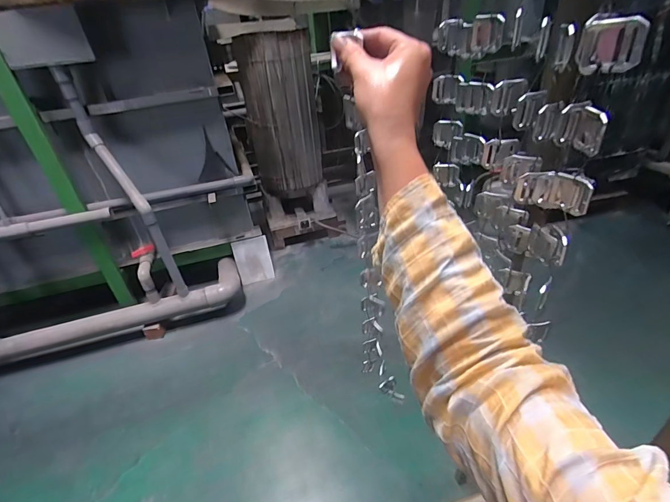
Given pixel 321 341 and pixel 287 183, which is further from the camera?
pixel 287 183

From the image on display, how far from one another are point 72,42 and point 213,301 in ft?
4.216

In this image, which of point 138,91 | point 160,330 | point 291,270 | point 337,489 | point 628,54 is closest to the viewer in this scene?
point 628,54

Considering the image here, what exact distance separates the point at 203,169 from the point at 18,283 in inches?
47.86

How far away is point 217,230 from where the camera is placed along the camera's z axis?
2208mm

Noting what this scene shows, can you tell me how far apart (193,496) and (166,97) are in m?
1.758

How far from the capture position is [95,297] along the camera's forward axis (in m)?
2.436

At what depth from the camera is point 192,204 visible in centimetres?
205.8

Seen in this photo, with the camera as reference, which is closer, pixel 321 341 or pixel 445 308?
pixel 445 308

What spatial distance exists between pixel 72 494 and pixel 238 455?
1.948 feet

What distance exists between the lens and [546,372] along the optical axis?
0.243 m

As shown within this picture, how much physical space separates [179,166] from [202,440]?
1.358 metres

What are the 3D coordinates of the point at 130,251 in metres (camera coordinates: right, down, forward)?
(-1.172, 0.012, 2.118)

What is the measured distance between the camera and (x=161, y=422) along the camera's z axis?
5.074ft

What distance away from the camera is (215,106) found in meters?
1.894

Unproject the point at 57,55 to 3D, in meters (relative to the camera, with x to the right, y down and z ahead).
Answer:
(-1.120, -0.783, 1.555)

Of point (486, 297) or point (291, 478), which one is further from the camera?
point (291, 478)

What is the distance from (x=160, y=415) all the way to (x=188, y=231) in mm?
996

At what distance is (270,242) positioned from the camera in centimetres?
276.2

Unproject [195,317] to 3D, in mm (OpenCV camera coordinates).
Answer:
(-817, 395, 2122)

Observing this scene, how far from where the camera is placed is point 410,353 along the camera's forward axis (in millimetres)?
312

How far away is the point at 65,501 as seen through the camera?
127.8 cm

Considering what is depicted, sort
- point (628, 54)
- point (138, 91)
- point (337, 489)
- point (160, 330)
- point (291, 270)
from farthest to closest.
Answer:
point (291, 270) > point (160, 330) > point (138, 91) > point (337, 489) > point (628, 54)
